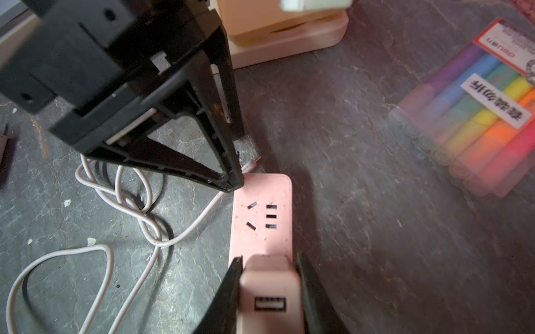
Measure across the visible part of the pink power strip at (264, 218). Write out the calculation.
Physical size: about 4.3 cm
Edge pixels: (232, 219), (291, 218)
Size in pixels = sqrt((291 - 232)^2 + (219 - 218)^2) = 59 px
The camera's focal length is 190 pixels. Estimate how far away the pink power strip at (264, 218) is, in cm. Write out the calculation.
Depth = focal length * physical size / size in pixels = 190 * 4.3 / 59 = 13.8 cm
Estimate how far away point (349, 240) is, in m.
0.15
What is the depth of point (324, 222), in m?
0.16
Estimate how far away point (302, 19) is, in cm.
17.8
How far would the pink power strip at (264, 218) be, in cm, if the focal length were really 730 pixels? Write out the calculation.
Depth = focal length * physical size / size in pixels = 730 * 4.3 / 59 = 53.2 cm
